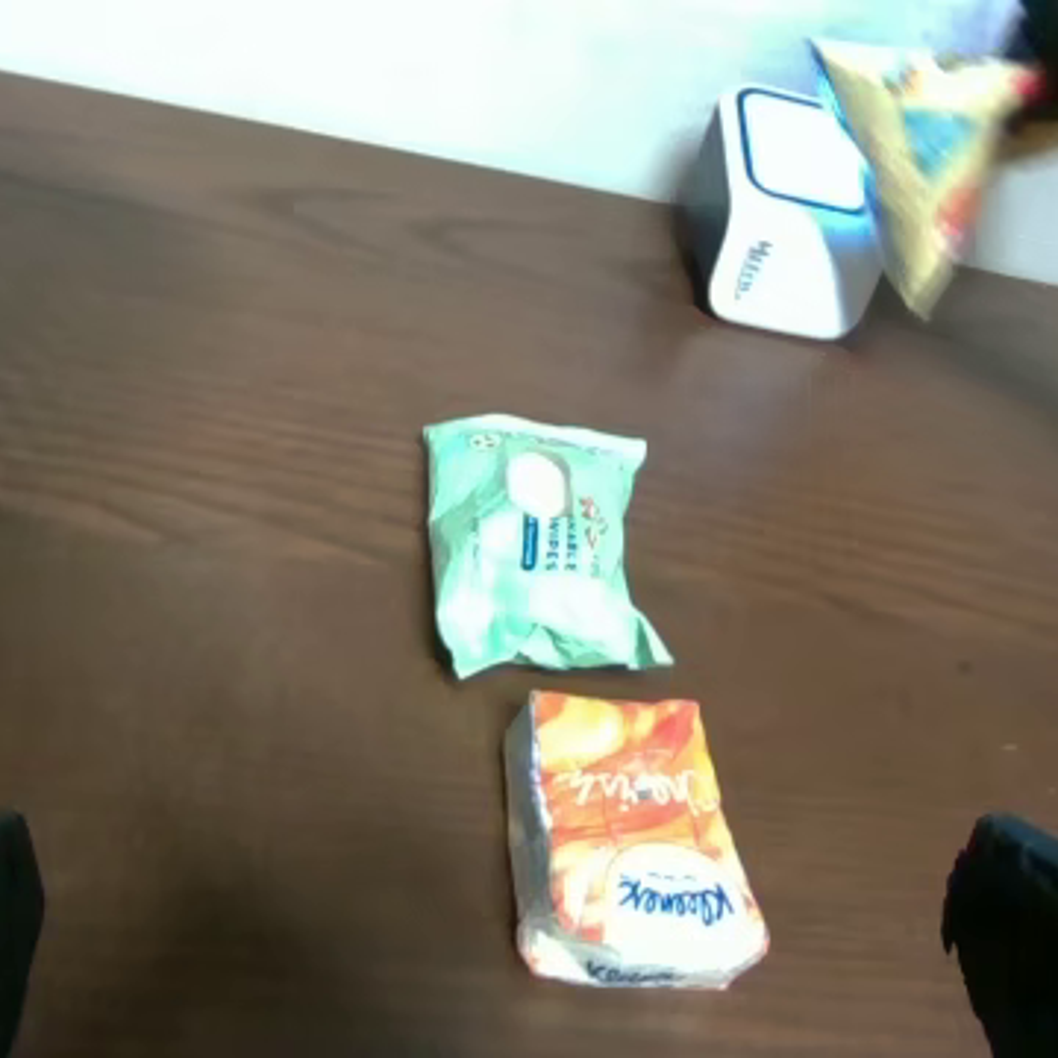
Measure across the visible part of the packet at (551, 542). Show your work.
Physical span: about 6.1 cm
Endpoints: (434, 551), (621, 537)
Span in the image = sqrt((621 - 434)^2 + (551 - 537)^2) = 188 px
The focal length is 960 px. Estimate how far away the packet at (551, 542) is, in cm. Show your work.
Depth = focal length * physical span / span in the image = 960 * 6.1 / 188 = 31.1 cm
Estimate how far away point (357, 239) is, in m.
0.473
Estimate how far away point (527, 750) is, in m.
0.256
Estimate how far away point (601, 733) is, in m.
0.259
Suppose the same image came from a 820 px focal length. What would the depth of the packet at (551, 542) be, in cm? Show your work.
Depth = focal length * physical span / span in the image = 820 * 6.1 / 188 = 26.6 cm
